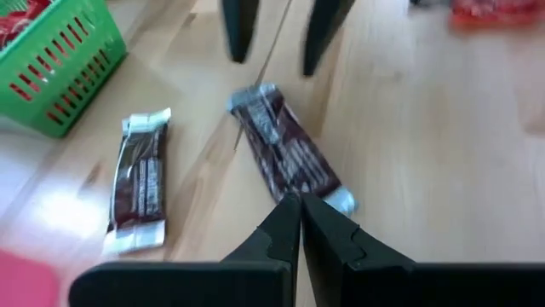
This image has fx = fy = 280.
Judging by depth only, is pixel <471, 249> nearer to the viewer than pixel <215, 120>?
A) Yes
B) No

A

Identify whichever of pixel <180, 249> and pixel <163, 59> lies farther from the camera.
A) pixel <180, 249>
B) pixel <163, 59>

B

whats closer to the camera pixel <524, 145> or pixel <58, 249>
A) pixel <58, 249>
B) pixel <524, 145>

B

Estimate, in the real 3D scene, the distance from pixel <383, 140> to pixel <215, 120>.
A) 93 millimeters
B) 182 millimeters

A

Please give distance of pixel <524, 145> from pixel <180, 249>.
A) 57 millimeters
B) 34 millimeters
C) 160 millimeters
D) 95 millimeters

C

Is pixel <383, 140> more than 230 millimeters from where the picture was taken?
A) No
B) Yes

A

